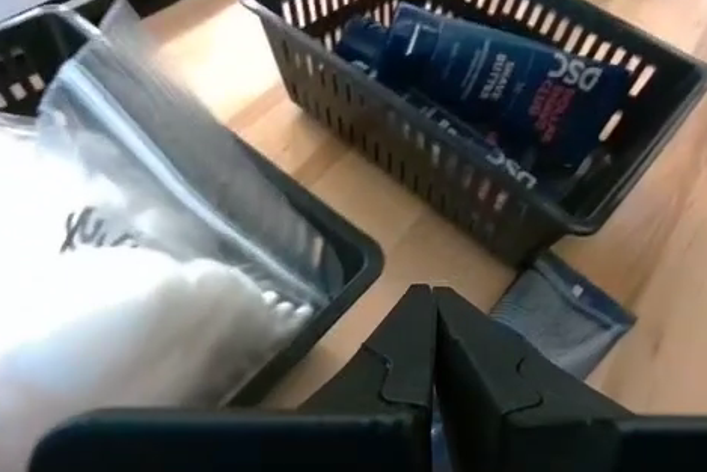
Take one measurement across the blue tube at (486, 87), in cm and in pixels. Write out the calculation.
True span ≈ 12.3 cm
Edges: (340, 43), (605, 124)
Span in pixels = √((605 - 340)² + (124 - 43)²) = 277 px
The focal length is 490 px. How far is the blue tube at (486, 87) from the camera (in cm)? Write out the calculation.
Depth = focal length · true span / span in pixels = 490 · 12.3 / 277 = 21.8 cm
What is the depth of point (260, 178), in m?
0.14
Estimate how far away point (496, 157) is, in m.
0.21
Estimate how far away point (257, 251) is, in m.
0.14
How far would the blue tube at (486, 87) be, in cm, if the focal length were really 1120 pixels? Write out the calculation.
Depth = focal length · true span / span in pixels = 1120 · 12.3 / 277 = 49.7 cm
